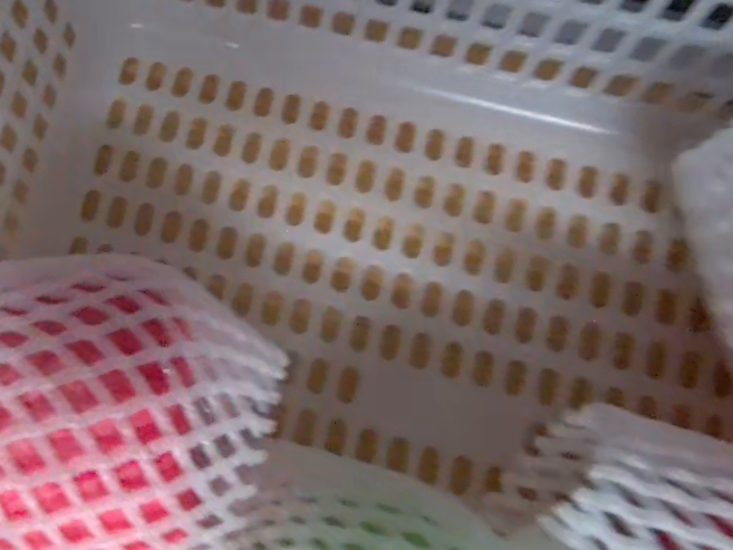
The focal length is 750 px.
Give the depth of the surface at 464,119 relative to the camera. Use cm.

The camera is 26.6 centimeters from the surface at 464,119.

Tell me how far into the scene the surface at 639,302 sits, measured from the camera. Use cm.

Somewhere near 27.0 centimeters.

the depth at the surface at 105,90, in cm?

Around 24.4 centimeters.

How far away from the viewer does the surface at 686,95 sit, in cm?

That's 25.9 centimeters.

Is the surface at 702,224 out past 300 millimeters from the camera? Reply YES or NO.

NO

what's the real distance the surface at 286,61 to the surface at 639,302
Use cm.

12.9 centimeters or so.

